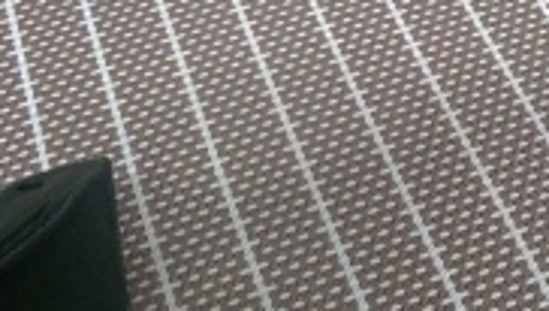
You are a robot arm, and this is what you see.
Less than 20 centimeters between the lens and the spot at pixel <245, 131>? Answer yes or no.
Yes
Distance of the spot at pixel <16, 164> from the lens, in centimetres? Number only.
11.8
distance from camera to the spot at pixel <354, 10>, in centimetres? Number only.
12.2
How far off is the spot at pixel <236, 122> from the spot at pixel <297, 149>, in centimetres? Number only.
1.2
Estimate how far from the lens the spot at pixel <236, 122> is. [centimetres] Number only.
11.5
